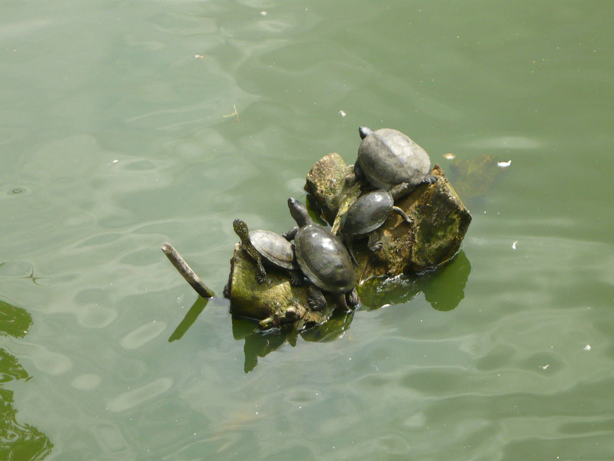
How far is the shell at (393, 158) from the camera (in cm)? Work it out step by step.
Opposite edges: (355, 164), (431, 163)
Actual size ≈ 17.4 cm
Size in pixels = √((431 - 355)² + (164 - 163)²) = 76 px
Focal length ≈ 1780 px
Depth = focal length × actual size / size in pixels = 1780 × 17.4 / 76 = 407.5 cm
